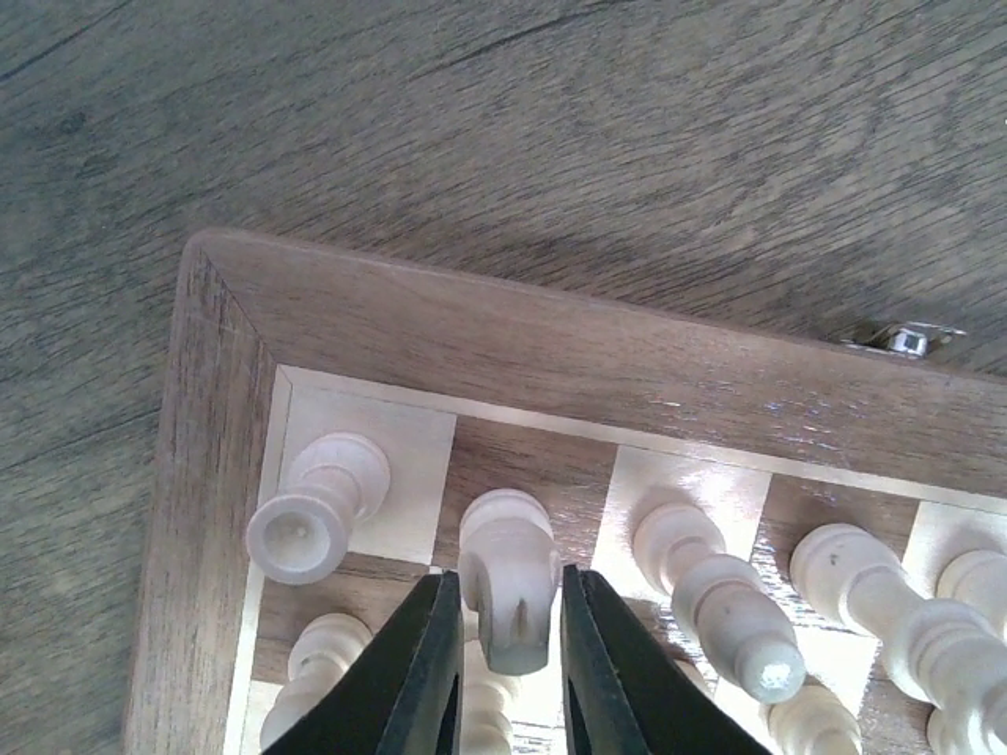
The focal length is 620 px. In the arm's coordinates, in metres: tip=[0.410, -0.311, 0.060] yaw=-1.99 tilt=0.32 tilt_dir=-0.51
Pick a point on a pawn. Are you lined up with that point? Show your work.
Pawn: pixel (721, 606)
Where the gripper would land: (513, 607)
Gap right in the image ≈ 0.029 m
Gap up in the image ≈ 0.004 m
Image right, in the arm's axes = (cos(yaw), sin(yaw)) = (cos(-1.99), sin(-1.99)) = (-0.407, -0.913)
Image up, in the arm's axes = (-sin(yaw), cos(yaw)) = (0.913, -0.407)
Move = gap right * image right + gap up * image up = 0.029 * (-0.407, -0.913) + 0.004 * (0.913, -0.407) = (-0.008, -0.028) m
Goal = tip + move = (0.410, -0.311) + (-0.008, -0.028) = (0.402, -0.339) m
Distance to move = sqrt((-0.008)^2 + (-0.028)^2) = 0.029 m
Lined up (within 0.02 m)? 0.029 >= 0.02, so no
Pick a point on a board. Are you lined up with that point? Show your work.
Board: pixel (589, 405)
Where the gripper would land: (513, 607)
Gap right in the image ≈ 0.016 m
Gap up in the image ≈ 0.029 m
Image right, in the arm's axes = (cos(yaw), sin(yaw)) = (cos(-1.99), sin(-1.99)) = (-0.407, -0.913)
Image up, in the arm's axes = (-sin(yaw), cos(yaw)) = (0.913, -0.407)
Move = gap right * image right + gap up * image up = 0.016 * (-0.407, -0.913) + 0.029 * (0.913, -0.407) = (0.020, -0.026) m
Goal = tip + move = (0.410, -0.311) + (0.020, -0.026) = (0.430, -0.337) m
Distance to move = sqrt(0.020^2 + (-0.026)^2) = 0.033 m
Lined up (within 0.02 m)? 0.033 >= 0.02, so no
